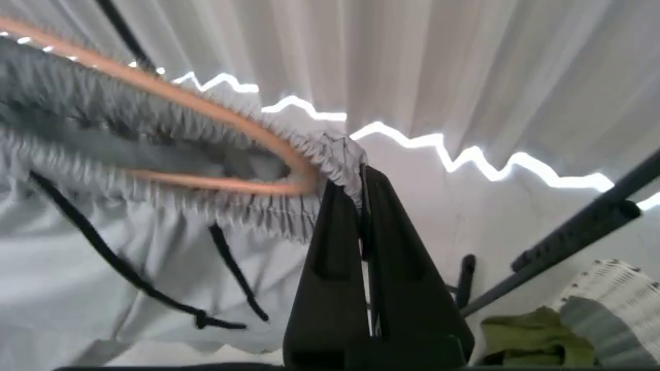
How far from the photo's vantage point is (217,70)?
151.3 cm

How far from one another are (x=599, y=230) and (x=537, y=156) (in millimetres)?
867

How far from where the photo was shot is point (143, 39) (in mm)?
1451

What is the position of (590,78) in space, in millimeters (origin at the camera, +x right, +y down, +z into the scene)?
(719, -278, 884)

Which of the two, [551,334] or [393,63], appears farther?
[393,63]

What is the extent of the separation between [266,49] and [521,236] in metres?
1.124

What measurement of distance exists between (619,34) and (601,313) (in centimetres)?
65.3

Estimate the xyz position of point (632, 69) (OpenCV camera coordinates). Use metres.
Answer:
(0.778, -0.282, 0.824)

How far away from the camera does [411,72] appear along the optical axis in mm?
1090

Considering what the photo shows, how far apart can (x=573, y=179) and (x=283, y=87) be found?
1156 millimetres

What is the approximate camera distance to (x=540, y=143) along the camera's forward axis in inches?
44.20

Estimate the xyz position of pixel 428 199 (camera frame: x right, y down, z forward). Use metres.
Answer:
(0.368, 0.060, 1.179)

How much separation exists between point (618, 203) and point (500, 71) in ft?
2.146

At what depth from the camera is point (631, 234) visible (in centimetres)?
109.0

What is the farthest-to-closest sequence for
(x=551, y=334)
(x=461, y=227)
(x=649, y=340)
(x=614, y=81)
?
(x=461, y=227)
(x=614, y=81)
(x=649, y=340)
(x=551, y=334)

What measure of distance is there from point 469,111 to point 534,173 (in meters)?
0.378

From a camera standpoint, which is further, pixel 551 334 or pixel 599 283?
pixel 599 283

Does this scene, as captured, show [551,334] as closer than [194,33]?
Yes

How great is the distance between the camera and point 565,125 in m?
1.022

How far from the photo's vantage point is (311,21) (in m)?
1.086

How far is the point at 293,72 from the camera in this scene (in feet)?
4.345

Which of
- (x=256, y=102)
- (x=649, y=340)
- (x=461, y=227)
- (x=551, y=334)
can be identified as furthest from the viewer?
(x=256, y=102)

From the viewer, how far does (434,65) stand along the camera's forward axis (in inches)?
40.59
